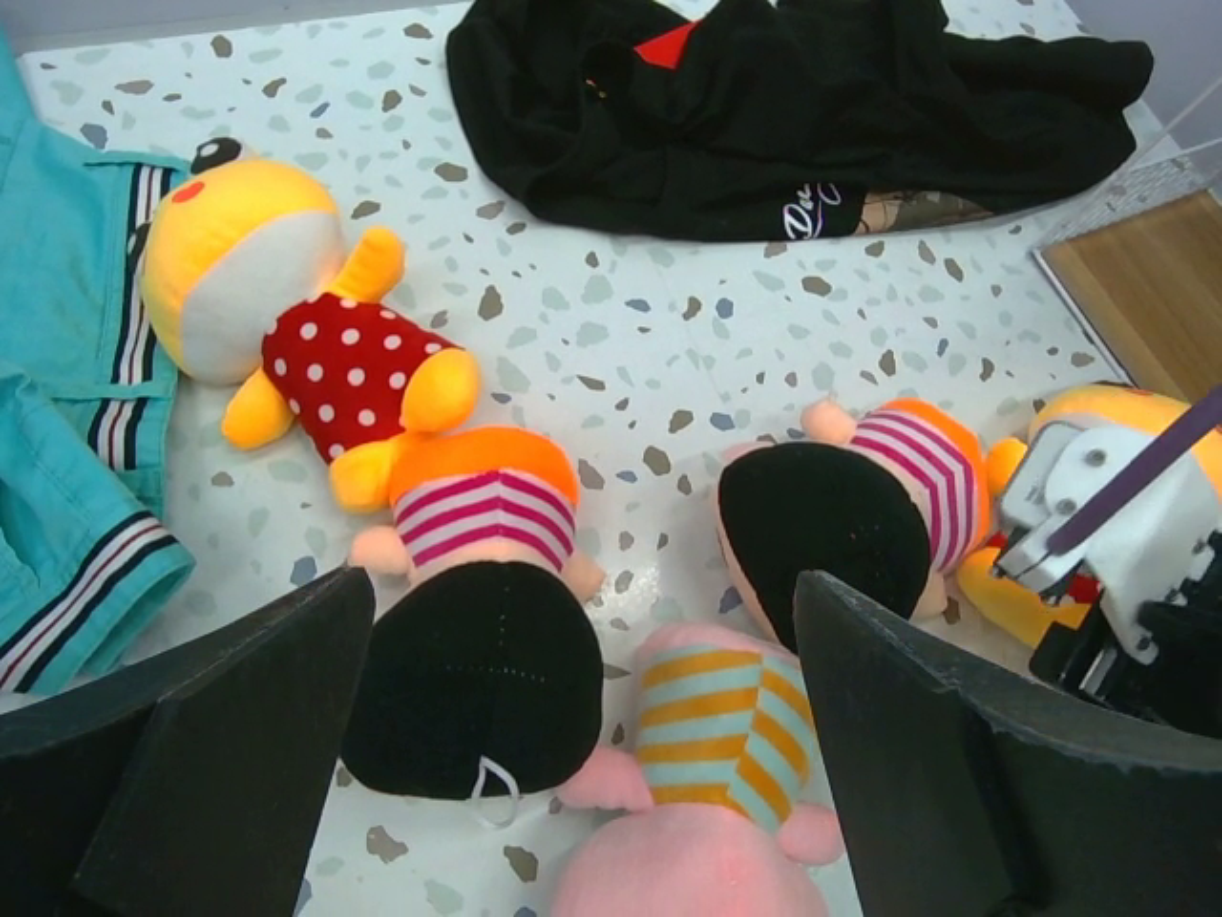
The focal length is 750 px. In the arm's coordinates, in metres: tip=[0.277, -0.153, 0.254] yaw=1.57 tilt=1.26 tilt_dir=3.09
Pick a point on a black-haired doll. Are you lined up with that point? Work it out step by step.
Black-haired doll: pixel (478, 631)
Spot straight below the gripper: (535, 686)
Gap right in the image ≈ -0.023 m
Gap up in the image ≈ 0.020 m
Image right, in the arm's axes = (cos(yaw), sin(yaw)) = (cos(1.57), sin(1.57)) = (0.001, 1.000)
Image up, in the arm's axes = (-sin(yaw), cos(yaw)) = (-1.000, 0.001)
Move = gap right × image right + gap up × image up = -0.023 × (0.001, 1.000) + 0.020 × (-1.000, 0.001) = (-0.020, -0.023) m
Goal = tip + move = (0.277, -0.153) + (-0.020, -0.023) = (0.257, -0.176) m
Length of the move = √((-0.020)² + (-0.023)²) = 0.030 m
Lined up (within 0.02 m)? 0.030 ≥ 0.02, so no
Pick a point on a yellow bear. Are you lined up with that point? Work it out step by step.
Yellow bear: pixel (325, 344)
Spot straight below the gripper: (535, 686)
Gap right in the image ≈ -0.105 m
Gap up in the image ≈ 0.159 m
Image right, in the arm's axes = (cos(yaw), sin(yaw)) = (cos(1.57), sin(1.57)) = (0.001, 1.000)
Image up, in the arm's axes = (-sin(yaw), cos(yaw)) = (-1.000, 0.001)
Move = gap right × image right + gap up × image up = -0.105 × (0.001, 1.000) + 0.159 × (-1.000, 0.001) = (-0.159, -0.105) m
Goal = tip + move = (0.277, -0.153) + (-0.159, -0.105) = (0.118, -0.258) m
Length of the move = √((-0.159)² + (-0.105)²) = 0.191 m
Lined up (within 0.02 m)? 0.191 ≥ 0.02, so no
